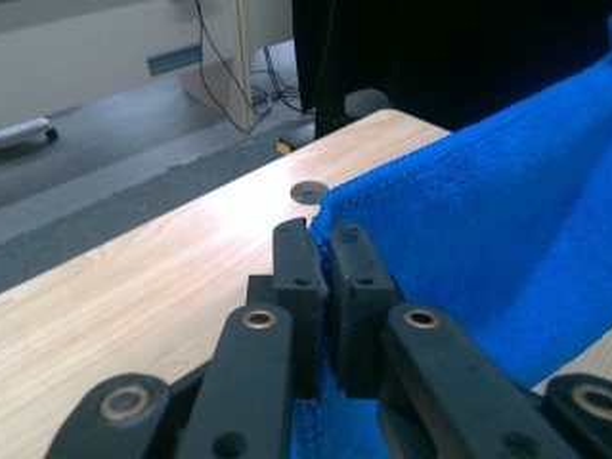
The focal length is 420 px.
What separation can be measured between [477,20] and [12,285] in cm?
157.9

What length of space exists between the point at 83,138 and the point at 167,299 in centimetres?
162.5

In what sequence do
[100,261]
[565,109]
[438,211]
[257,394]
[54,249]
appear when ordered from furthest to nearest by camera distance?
1. [54,249]
2. [100,261]
3. [565,109]
4. [438,211]
5. [257,394]

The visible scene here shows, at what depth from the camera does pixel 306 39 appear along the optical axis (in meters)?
1.60

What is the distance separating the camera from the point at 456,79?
56.67 inches

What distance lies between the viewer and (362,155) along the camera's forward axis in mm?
575

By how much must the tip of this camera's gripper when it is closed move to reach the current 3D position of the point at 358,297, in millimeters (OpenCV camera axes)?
(9, 5, -35)

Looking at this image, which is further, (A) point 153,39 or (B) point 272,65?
(B) point 272,65

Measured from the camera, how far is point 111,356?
34.2 cm

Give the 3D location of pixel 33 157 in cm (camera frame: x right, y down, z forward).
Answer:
(-111.2, -29.3, 160.4)

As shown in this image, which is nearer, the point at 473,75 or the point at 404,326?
the point at 404,326

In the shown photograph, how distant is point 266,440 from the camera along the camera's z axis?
0.05 metres

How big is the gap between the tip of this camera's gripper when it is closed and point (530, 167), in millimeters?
116

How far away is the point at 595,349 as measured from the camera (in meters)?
0.36

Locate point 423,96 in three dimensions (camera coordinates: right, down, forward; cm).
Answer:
(43.2, -49.3, 157.3)

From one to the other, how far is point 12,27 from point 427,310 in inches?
55.61

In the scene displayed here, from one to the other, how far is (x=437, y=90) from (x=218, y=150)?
0.85m

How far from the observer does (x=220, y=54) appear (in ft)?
5.08

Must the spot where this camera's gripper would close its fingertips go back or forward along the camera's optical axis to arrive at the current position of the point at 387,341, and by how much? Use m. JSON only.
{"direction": "back", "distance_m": 0.040}

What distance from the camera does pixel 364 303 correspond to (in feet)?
0.26

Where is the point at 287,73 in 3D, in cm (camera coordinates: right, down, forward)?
(-9.7, -80.4, 213.9)

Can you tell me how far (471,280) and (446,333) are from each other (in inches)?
4.79

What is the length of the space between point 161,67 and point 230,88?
0.37 meters

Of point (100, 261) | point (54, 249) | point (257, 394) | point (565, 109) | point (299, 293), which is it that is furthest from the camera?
point (54, 249)

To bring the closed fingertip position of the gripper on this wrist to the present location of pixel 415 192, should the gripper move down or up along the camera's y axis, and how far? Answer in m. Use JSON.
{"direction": "up", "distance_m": 0.020}

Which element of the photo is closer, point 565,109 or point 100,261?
point 565,109

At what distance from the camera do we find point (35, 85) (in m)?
1.18
